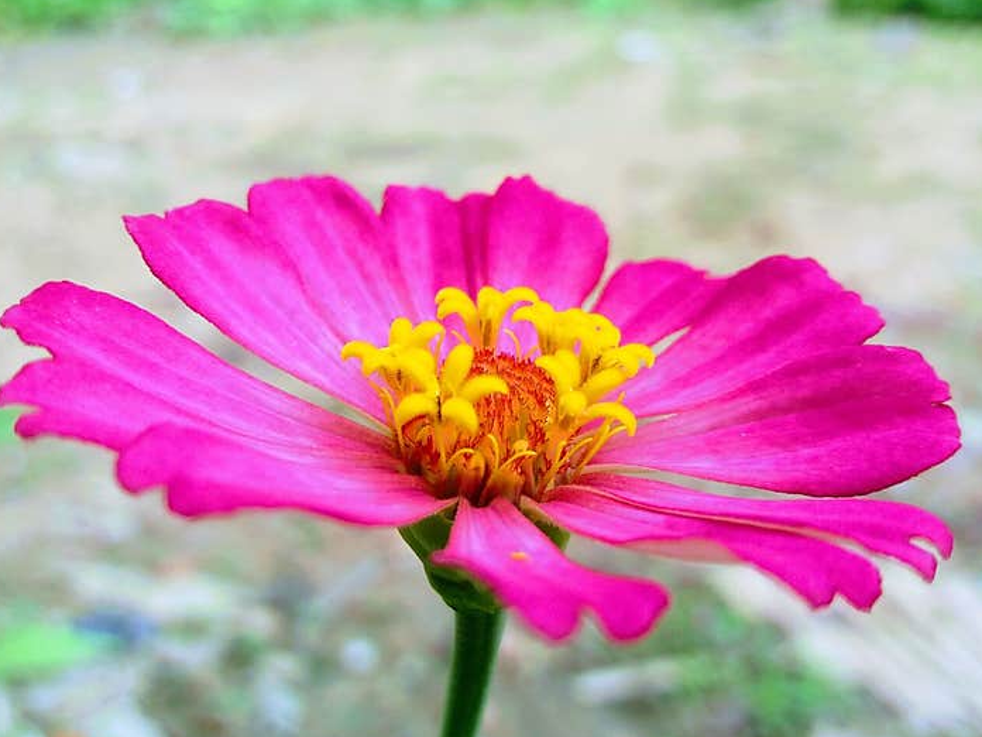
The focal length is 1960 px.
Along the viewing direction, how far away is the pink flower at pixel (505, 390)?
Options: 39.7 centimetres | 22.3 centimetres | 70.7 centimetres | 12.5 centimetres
12.5 centimetres
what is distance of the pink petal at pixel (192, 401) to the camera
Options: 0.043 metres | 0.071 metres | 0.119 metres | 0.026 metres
0.119 metres
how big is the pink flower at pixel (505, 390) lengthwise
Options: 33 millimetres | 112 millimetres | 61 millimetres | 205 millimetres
61 millimetres
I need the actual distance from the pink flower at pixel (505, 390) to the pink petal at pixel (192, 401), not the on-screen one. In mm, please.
20 millimetres.
